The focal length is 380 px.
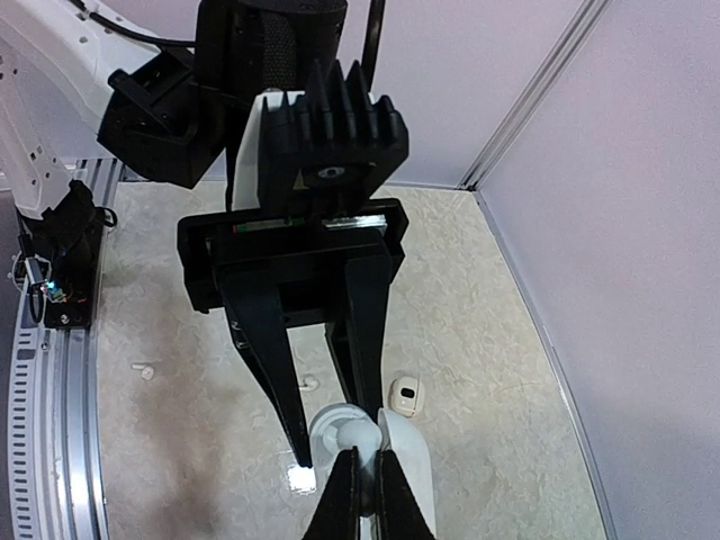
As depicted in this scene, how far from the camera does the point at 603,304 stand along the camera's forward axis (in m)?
0.559

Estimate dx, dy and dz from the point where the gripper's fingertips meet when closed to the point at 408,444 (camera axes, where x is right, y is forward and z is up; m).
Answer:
(0.014, 0.018, -0.003)

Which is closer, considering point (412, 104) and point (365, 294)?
point (365, 294)

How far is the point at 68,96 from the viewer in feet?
0.591

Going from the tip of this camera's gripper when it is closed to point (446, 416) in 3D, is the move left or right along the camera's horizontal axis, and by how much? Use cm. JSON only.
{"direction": "right", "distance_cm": 11.8}

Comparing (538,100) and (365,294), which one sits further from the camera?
(538,100)

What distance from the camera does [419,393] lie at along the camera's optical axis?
1.600 feet

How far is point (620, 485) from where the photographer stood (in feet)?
1.600

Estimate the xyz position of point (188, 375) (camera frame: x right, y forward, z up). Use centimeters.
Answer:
(-21.1, 42.5, -13.0)

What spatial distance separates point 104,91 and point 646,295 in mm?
682

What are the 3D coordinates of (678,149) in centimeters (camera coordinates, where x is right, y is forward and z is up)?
(46.5, 40.9, 17.5)

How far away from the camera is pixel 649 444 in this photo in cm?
45.1

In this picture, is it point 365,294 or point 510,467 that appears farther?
point 510,467

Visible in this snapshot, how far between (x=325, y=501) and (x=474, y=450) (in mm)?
499

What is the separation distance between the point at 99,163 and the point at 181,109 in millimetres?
495

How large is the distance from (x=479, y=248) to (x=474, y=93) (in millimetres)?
295

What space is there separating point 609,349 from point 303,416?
1.993ft

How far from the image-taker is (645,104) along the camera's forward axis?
1.469 feet

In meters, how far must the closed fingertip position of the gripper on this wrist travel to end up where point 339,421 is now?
0.028

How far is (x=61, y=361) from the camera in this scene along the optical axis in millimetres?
368

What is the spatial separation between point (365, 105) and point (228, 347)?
0.440 m

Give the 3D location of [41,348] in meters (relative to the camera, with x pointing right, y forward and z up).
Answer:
(-0.409, 0.364, -0.102)

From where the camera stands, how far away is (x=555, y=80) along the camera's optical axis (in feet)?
1.987

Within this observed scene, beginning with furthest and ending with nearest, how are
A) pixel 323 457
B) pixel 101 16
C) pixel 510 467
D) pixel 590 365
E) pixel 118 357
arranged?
1. pixel 590 365
2. pixel 510 467
3. pixel 118 357
4. pixel 101 16
5. pixel 323 457

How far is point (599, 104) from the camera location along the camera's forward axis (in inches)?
20.82

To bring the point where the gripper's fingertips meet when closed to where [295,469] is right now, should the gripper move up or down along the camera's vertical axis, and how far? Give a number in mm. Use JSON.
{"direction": "down", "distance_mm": 184}

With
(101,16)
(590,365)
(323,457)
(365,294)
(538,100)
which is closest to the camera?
(323,457)
